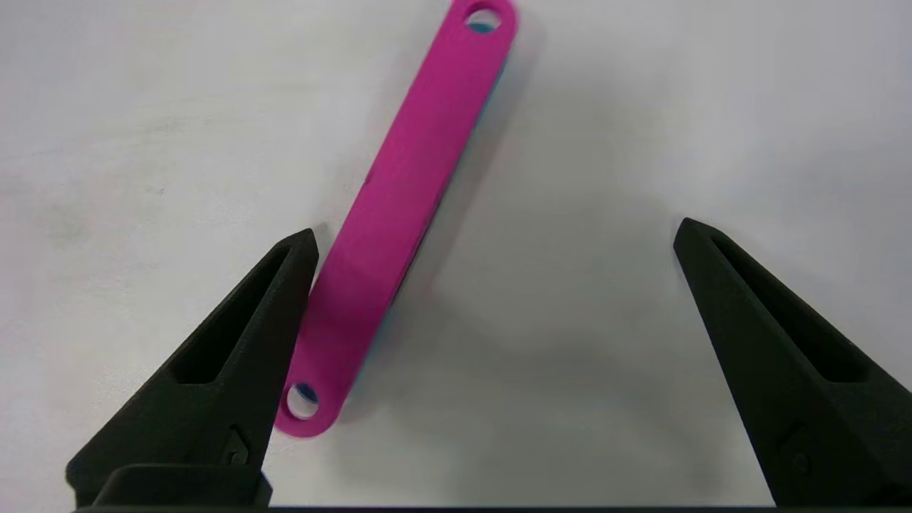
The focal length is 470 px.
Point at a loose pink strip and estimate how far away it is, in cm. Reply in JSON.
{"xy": [406, 214], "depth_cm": 11.9}
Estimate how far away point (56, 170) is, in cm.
14.2
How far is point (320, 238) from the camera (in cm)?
13.6
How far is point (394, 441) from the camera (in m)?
0.129
